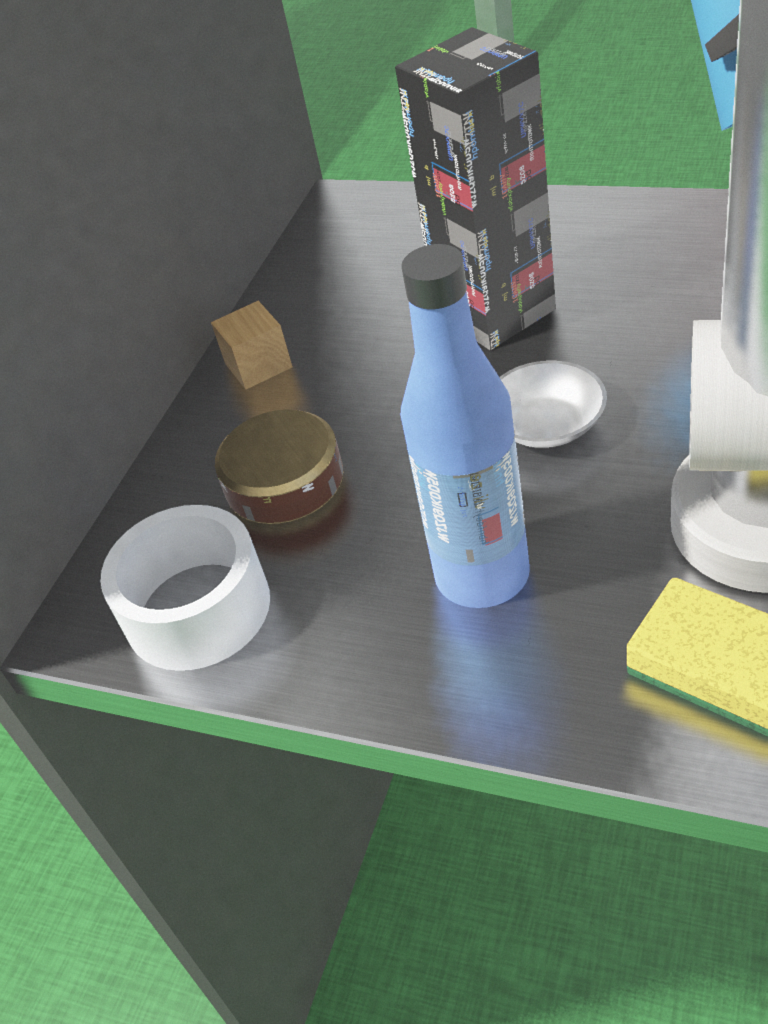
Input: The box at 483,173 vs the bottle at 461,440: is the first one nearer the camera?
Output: no
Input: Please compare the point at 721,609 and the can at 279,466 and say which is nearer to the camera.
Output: Going with the point at 721,609.
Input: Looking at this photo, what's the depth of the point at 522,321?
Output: Looks like 85.7cm.
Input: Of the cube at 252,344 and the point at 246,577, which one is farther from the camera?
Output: The cube at 252,344 is further away.
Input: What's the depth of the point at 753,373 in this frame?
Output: The camera is 57.1cm from the point at 753,373.
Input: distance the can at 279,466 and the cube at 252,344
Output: The distance is about 14.0cm.
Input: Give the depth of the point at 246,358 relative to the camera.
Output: Its depth is about 85.3cm.
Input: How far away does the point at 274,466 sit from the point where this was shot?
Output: Close to 75.1cm.
